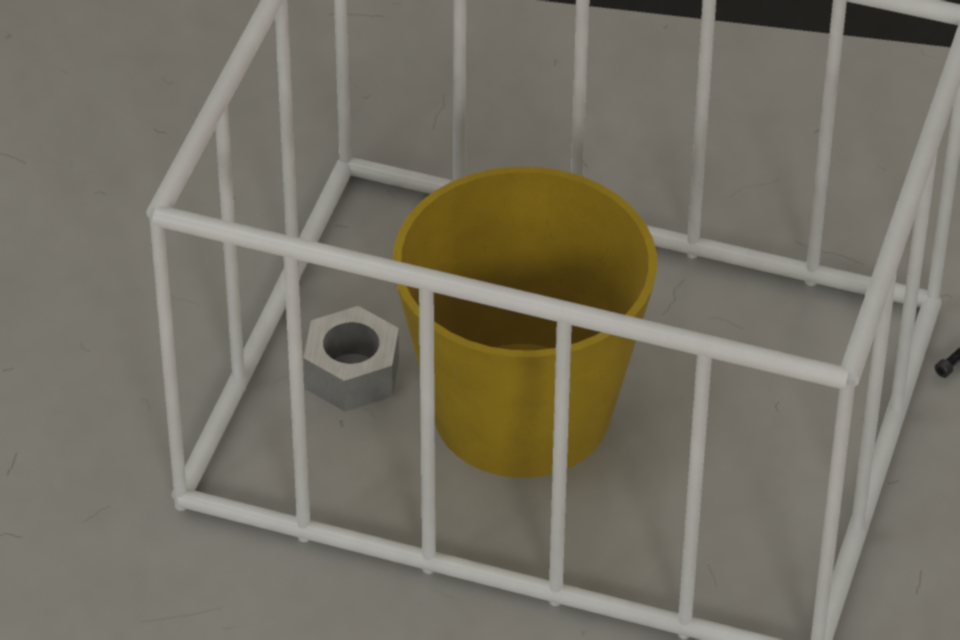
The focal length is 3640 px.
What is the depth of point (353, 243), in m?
1.368
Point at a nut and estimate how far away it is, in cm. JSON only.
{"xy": [351, 339], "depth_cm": 132.4}
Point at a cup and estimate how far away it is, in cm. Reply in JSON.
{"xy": [539, 255], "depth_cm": 130.4}
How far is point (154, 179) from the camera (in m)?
1.391
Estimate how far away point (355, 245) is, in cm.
136.8
